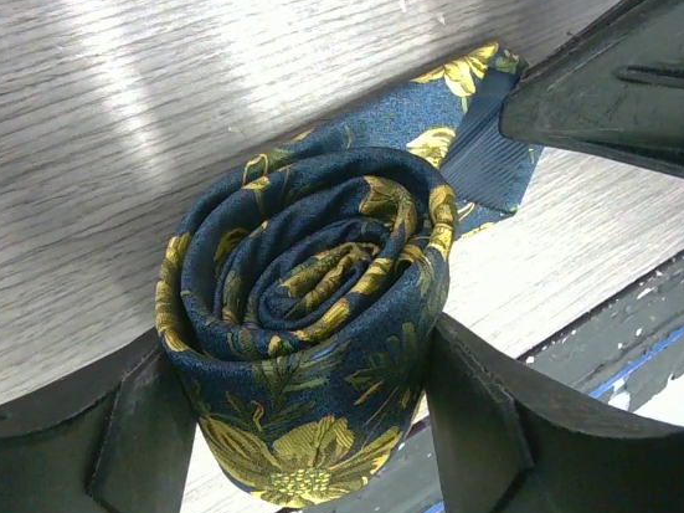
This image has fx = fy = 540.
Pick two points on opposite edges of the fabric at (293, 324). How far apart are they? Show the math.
Real span ~ 12.1 cm
Opposite edges: (223, 470), (413, 81)
Apparent span = sqrt((413 - 223)**2 + (470 - 81)**2) = 433 px
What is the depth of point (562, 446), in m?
0.063
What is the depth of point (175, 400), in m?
0.118
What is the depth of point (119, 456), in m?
0.087
